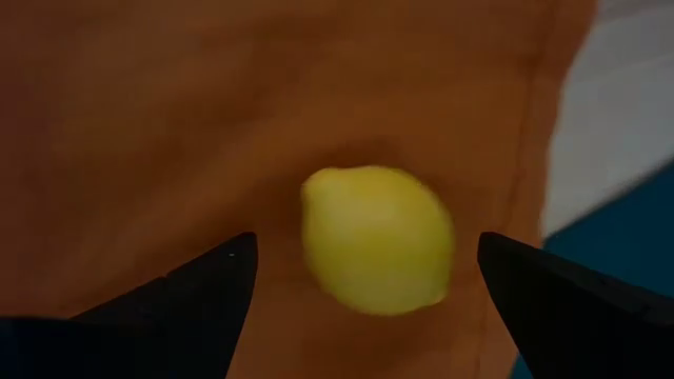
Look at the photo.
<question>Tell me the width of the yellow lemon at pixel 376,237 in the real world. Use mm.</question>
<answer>49 millimetres.</answer>
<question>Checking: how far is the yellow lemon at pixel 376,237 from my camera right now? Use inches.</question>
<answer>3.8 inches.</answer>
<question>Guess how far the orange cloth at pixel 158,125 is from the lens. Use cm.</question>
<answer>10.2 centimetres.</answer>
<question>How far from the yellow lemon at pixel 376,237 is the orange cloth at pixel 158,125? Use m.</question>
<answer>0.073 metres.</answer>
